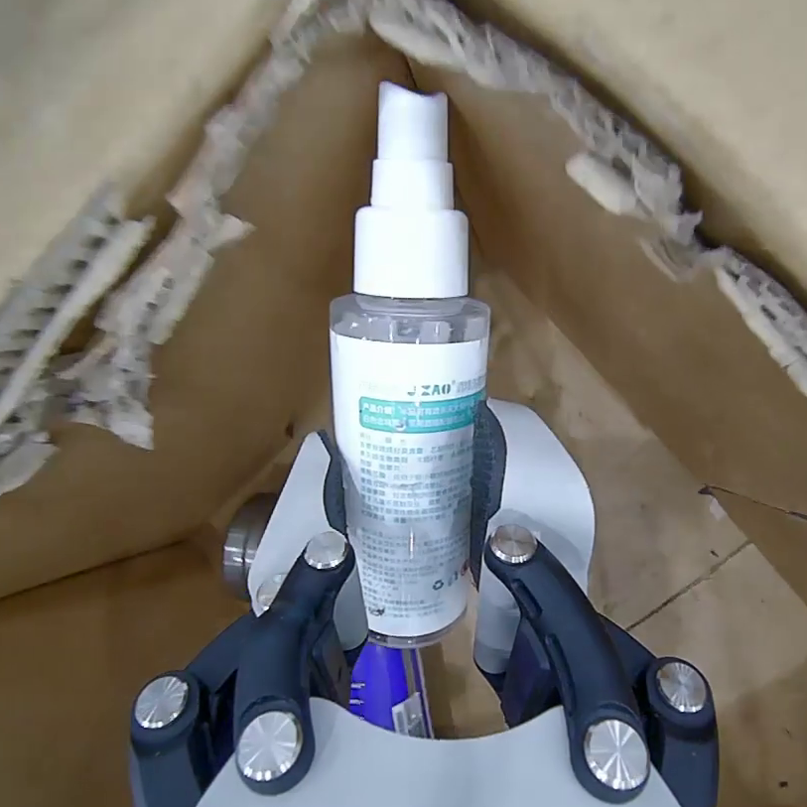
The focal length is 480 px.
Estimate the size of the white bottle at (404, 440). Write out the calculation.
True span ≈ 13.0 cm
Edges: (397, 645), (418, 94)
Span in pixels = √((418 − 397)² + (645 − 94)²) = 551 px
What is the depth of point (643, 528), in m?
0.209
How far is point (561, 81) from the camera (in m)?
0.065
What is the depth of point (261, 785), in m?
0.054
